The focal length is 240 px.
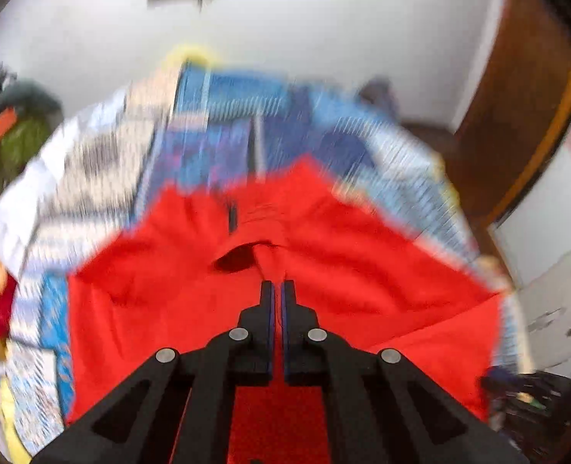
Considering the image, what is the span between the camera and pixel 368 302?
0.227 m

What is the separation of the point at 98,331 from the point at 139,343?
0.070 meters

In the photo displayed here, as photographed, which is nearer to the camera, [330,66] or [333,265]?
[333,265]

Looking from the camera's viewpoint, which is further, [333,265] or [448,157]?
[448,157]

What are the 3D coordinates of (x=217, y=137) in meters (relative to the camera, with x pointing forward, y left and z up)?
(0.428, 0.135, 0.187)

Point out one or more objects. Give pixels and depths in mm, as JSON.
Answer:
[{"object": "dark neck zip", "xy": [233, 217], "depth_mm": 251}]

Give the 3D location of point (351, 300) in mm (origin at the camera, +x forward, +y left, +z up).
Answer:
(226, -68, -69)

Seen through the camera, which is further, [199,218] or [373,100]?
[373,100]

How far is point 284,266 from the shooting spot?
234mm

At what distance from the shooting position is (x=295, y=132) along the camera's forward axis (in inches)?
15.48

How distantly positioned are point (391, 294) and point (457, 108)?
221.7 centimetres

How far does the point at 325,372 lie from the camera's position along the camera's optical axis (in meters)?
0.064

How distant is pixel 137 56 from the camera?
78.7cm

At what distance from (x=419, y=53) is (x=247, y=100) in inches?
57.80

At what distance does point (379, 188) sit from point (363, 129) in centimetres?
17.3

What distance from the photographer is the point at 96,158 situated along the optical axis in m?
0.340

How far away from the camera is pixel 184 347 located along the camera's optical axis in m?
0.208

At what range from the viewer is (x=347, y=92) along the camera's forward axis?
129.6cm
